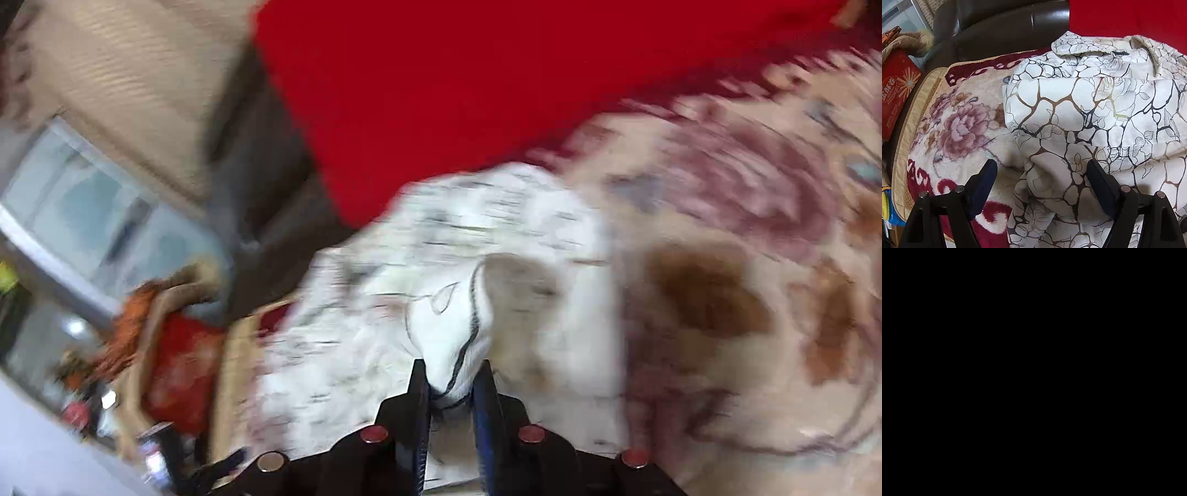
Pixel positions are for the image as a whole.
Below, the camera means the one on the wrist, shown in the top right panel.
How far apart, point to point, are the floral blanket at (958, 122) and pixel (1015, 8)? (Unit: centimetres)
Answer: 40.5 centimetres
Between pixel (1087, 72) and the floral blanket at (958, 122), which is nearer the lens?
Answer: pixel (1087, 72)
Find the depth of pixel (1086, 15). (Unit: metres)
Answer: 0.264 metres
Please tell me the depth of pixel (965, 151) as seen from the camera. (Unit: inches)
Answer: 8.0 inches
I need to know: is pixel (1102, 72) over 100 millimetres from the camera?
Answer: yes
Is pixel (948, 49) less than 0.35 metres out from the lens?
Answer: no
